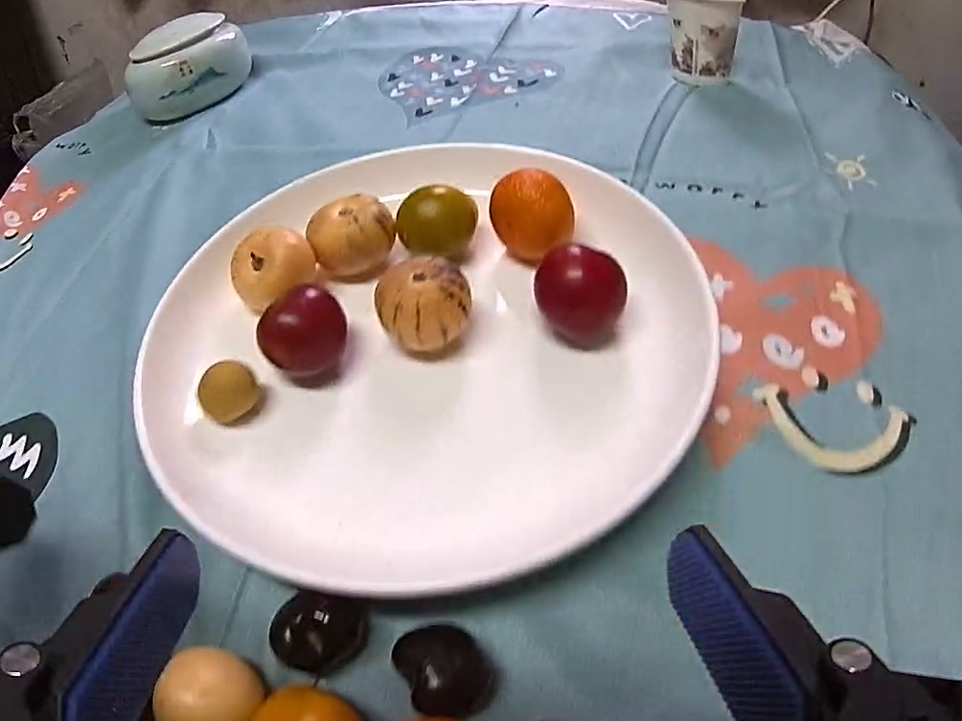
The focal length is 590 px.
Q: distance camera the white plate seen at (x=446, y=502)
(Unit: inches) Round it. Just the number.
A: 8
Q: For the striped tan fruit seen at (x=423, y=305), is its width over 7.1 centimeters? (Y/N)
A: N.
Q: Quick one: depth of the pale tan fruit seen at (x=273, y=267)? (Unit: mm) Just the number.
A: 272
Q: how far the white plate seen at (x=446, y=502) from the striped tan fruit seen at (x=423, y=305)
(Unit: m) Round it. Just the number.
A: 0.08
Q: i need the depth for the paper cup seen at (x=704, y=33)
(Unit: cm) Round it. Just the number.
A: 39
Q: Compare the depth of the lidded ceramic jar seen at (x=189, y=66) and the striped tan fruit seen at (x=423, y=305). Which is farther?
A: lidded ceramic jar
